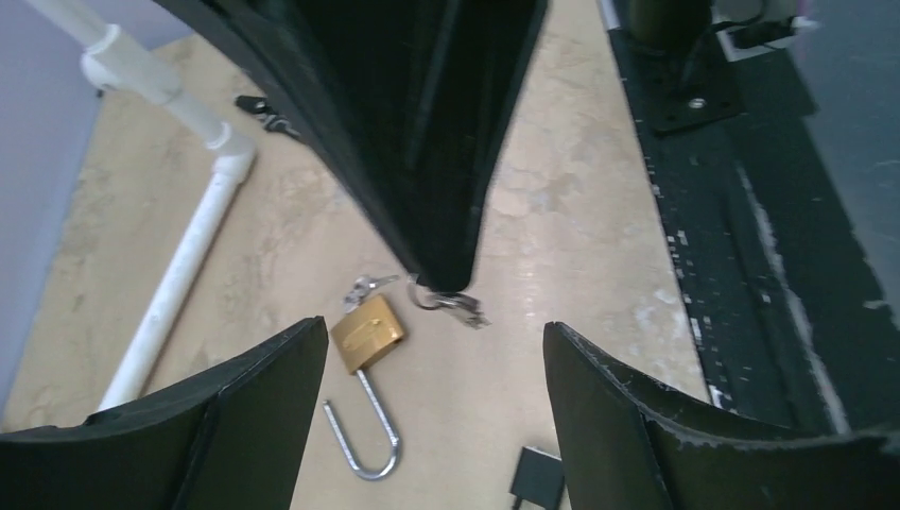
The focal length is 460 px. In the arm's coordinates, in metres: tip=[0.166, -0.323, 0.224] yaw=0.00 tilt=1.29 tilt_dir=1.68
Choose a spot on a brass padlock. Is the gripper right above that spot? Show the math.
Brass padlock: pixel (366, 334)
Where the gripper would land: (547, 407)
Error right in the picture ~ -0.140 m
Error up in the picture ~ 0.062 m
Picture right, in the arm's axes = (cos(yaw), sin(yaw)) = (cos(0.00), sin(0.00)) = (1.000, 0.000)
Picture up, in the arm's axes = (-sin(yaw), cos(yaw)) = (0.000, 1.000)
Move = error right * picture right + error up * picture up = -0.140 * (1.000, 0.000) + 0.062 * (0.000, 1.000) = (-0.140, 0.062) m
Goal = tip + move = (0.166, -0.323) + (-0.140, 0.062) = (0.026, -0.261) m
Length of the move = sqrt((-0.140)**2 + 0.062**2) = 0.153 m
Lined up (within 0.02 m)? 0.153 >= 0.02, so no
